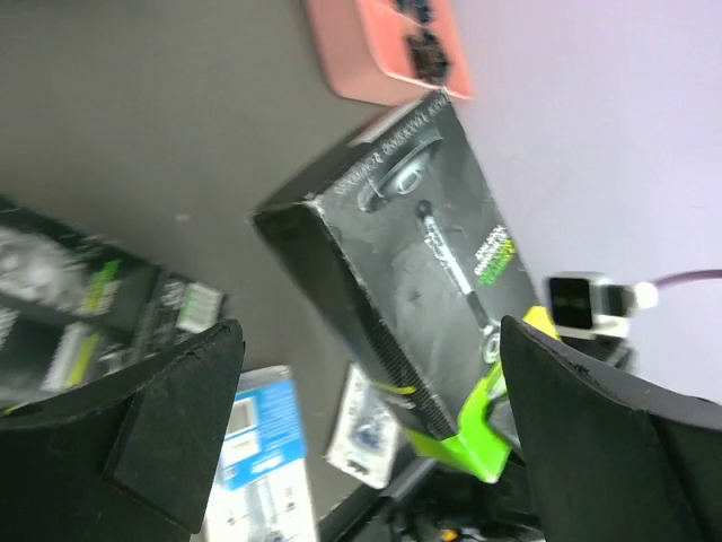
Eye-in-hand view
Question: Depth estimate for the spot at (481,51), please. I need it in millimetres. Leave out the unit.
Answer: 751

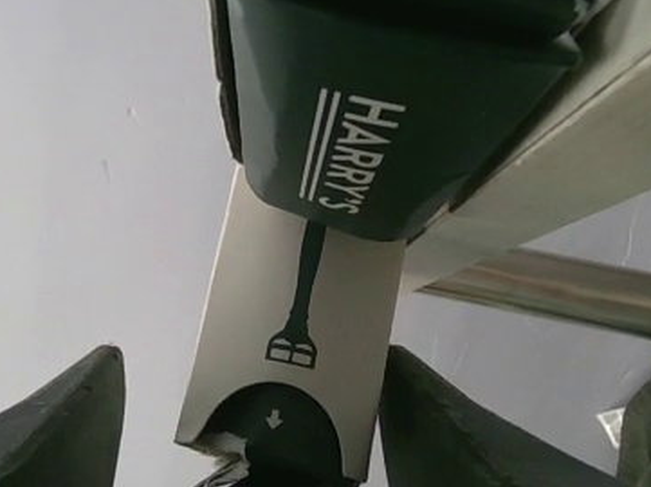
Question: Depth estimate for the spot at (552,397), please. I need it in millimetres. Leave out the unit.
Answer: 606

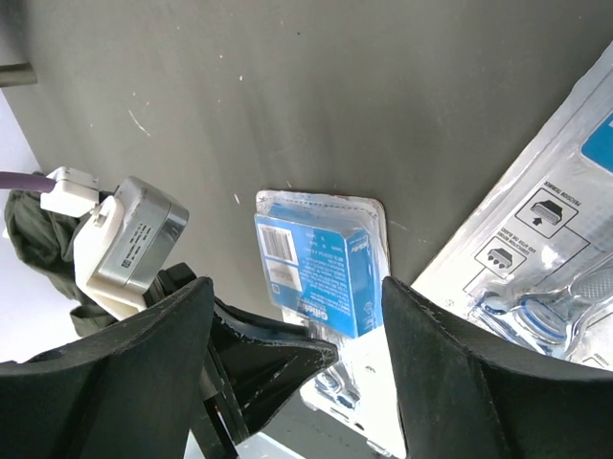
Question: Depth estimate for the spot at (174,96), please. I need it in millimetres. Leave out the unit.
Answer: 285

